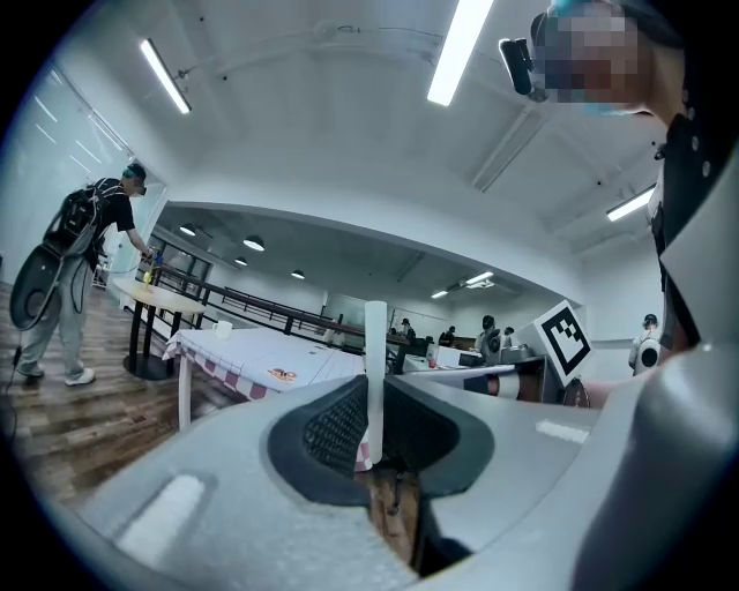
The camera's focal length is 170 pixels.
(1) What depth does the camera see the point at 305,296 at, in feet? No need to be exact.
Solution: 21
(2) What is the distance between the camera and the point at 433,134, in feet? No need to be exact.
Solution: 6
(3) What is the distance between the camera and the point at 273,163, in feet? No need to be exact.
Solution: 7
(4) distance camera the point at 248,179
(in feet) No need to be exact.
Solution: 7
(5) I'm checking: the point at 374,192 further than 5 feet from the camera? Write 1 for yes and 0 for no.
Solution: 1
